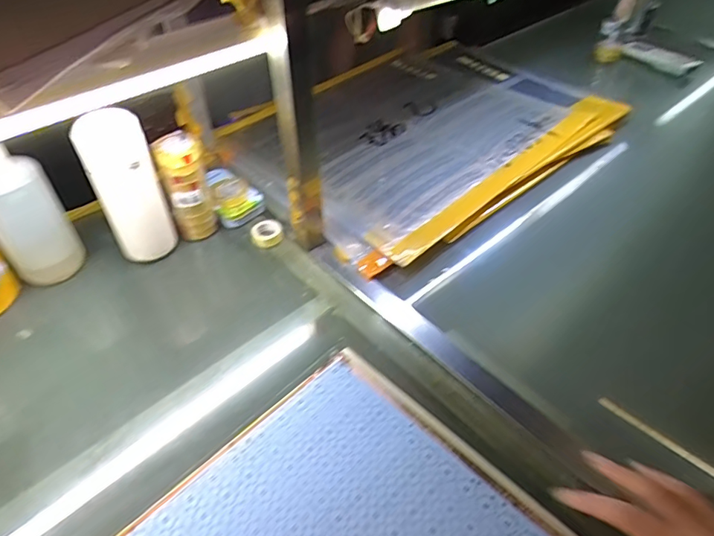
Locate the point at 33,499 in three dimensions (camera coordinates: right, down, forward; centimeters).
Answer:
(-27.9, 19.9, 43.5)

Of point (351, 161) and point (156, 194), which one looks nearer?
point (156, 194)

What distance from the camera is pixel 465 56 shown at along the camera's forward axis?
96.9 centimetres

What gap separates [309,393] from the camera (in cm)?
49.9

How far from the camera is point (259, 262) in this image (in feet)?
2.156

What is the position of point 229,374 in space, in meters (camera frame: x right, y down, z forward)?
(-0.131, 0.110, 0.519)

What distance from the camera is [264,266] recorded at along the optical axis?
0.653m

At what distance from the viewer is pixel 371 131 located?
32.60 inches

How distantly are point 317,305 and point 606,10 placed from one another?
2.751 ft

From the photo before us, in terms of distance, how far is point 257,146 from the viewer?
796mm

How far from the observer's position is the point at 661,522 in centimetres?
37.6

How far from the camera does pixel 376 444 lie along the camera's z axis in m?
0.467

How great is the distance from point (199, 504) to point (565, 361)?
52.9cm

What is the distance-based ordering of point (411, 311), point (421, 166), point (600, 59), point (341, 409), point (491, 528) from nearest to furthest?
1. point (491, 528)
2. point (341, 409)
3. point (411, 311)
4. point (421, 166)
5. point (600, 59)

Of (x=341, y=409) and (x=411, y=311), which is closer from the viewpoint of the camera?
(x=341, y=409)

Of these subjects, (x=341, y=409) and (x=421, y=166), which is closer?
(x=341, y=409)

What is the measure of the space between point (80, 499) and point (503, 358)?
1.931 feet

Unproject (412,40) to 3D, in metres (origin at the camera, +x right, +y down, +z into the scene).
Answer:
(0.111, -0.456, 1.012)

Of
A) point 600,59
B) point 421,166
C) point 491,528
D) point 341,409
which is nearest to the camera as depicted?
point 491,528

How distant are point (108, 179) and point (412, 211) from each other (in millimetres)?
379

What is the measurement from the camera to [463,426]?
49.1 cm

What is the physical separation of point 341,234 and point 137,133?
26.4cm

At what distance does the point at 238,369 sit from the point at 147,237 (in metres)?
0.222
